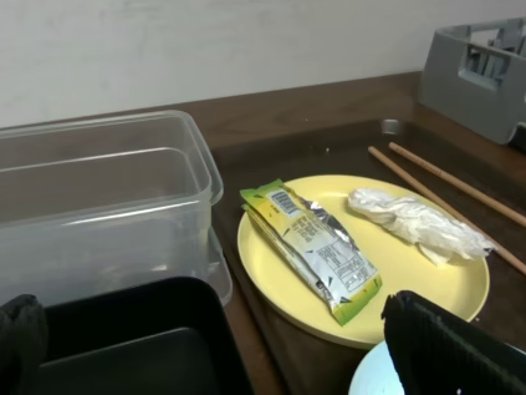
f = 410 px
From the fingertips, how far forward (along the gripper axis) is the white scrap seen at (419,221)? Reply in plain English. The forward offset of the white scrap seen at (419,221) from the gripper's fingertips along the gripper's axis is 20.0 centimeters.
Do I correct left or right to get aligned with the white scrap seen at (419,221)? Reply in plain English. With respect to the fingers, the white scrap seen at (419,221) is located on the right.
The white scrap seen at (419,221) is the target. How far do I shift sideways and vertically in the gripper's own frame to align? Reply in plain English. To line the gripper up with the white scrap seen at (419,221) in its own frame, it should move 16.6 centimeters right and 10.4 centimeters down.
